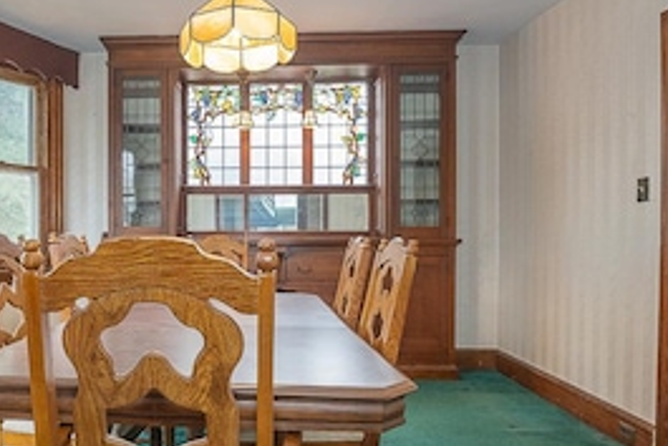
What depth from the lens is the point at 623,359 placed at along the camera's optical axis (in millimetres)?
3316

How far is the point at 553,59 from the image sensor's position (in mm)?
4134

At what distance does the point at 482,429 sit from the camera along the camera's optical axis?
3.28m

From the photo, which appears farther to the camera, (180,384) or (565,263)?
(565,263)

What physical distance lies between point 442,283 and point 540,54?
1.64 metres

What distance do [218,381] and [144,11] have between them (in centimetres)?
337

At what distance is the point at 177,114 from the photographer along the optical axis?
424 centimetres

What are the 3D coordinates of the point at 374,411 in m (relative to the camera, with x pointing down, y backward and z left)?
(0.37, -1.17, -0.06)

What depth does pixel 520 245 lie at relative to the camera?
4.56 metres

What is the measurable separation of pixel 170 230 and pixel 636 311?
112 inches

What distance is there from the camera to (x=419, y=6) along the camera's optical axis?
13.1 ft

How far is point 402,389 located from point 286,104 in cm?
370

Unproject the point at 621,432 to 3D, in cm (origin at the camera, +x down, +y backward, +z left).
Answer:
(104, -323, -134)

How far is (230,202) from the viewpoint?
4529 millimetres

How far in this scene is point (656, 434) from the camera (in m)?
3.00

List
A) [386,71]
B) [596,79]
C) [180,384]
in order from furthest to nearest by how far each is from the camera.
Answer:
1. [386,71]
2. [596,79]
3. [180,384]

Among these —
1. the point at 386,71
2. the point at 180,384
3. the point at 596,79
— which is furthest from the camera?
the point at 386,71

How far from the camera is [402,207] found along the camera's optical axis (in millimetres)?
4563

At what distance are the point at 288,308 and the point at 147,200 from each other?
2.32 metres

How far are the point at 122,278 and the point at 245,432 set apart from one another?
0.64m

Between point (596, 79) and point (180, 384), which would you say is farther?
point (596, 79)

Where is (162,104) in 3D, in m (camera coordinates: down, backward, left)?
(-0.85, -4.21, 1.29)
